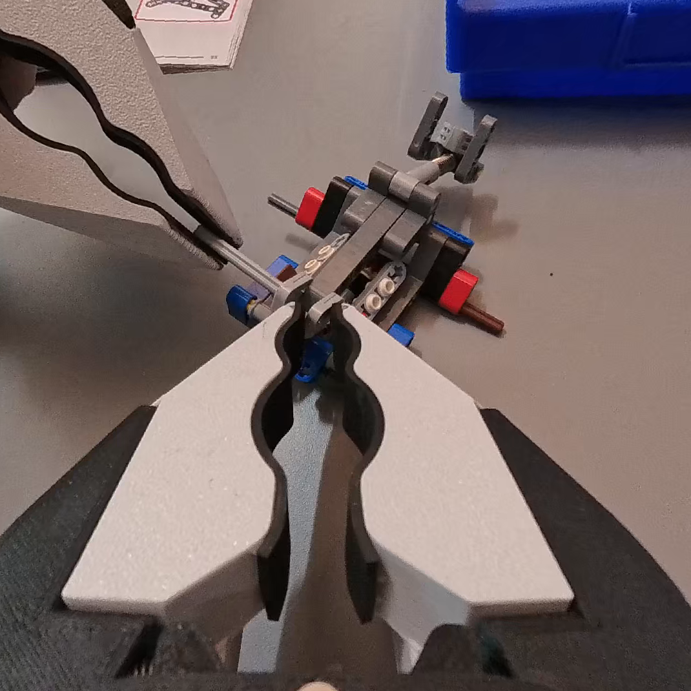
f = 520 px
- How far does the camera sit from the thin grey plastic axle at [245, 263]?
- 16.0 cm
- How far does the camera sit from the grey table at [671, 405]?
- 17.0 cm
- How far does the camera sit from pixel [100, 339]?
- 20.3 cm
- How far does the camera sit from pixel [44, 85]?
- 29.7 cm
